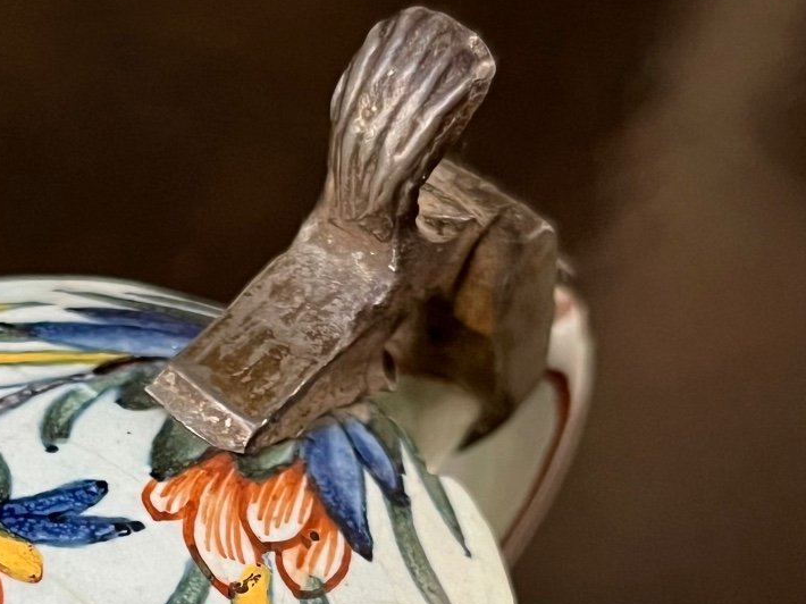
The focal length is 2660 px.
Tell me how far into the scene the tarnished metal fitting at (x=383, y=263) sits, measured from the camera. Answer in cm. 20.0
